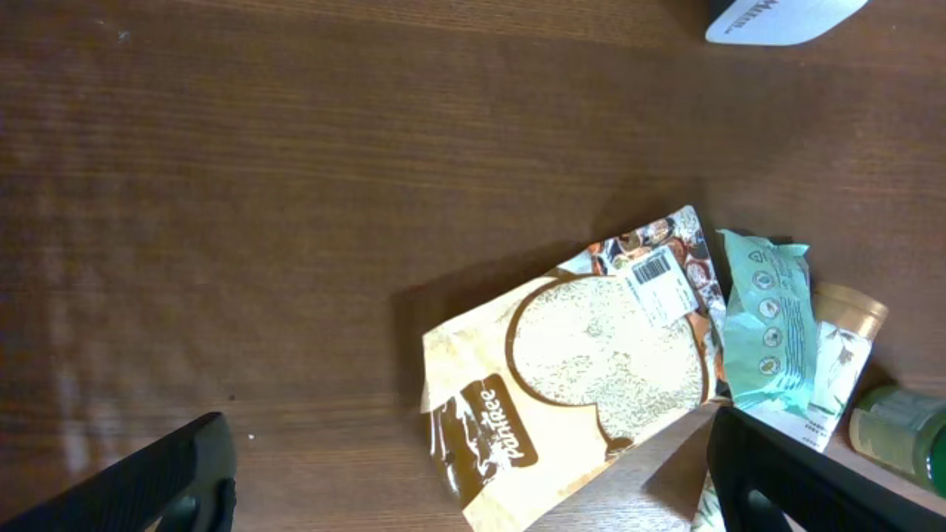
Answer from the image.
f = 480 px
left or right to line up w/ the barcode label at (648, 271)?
right
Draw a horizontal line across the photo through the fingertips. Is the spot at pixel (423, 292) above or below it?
above
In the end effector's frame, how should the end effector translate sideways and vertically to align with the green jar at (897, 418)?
right 310 mm; down 180 mm
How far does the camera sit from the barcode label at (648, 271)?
332 mm
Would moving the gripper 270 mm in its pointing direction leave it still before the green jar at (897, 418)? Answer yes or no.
no
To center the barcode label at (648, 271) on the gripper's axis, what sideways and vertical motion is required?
right 120 mm; down 77 mm
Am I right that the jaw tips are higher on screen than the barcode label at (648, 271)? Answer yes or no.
no
